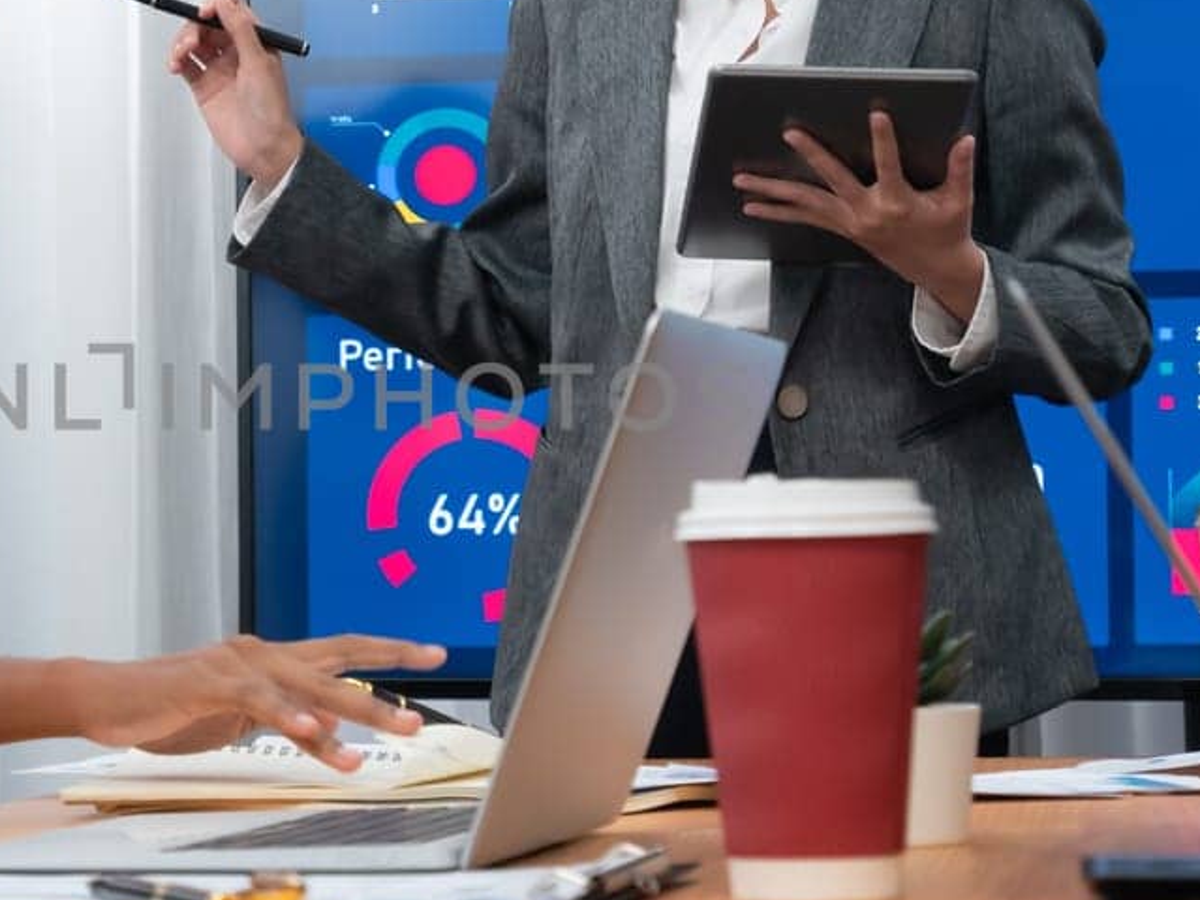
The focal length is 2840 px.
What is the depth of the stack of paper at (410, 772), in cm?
152.1
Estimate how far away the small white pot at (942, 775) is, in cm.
118.0
